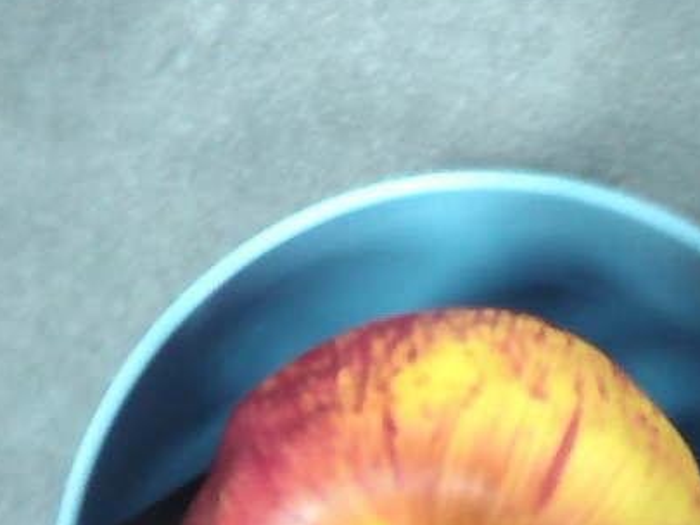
The axial distance from the jaws to the blue bowl at (x=484, y=239) is 2.1 cm.
To face the blue bowl at (x=484, y=239) head-on, the hand should translate 0.6 cm right and 3.5 cm up.
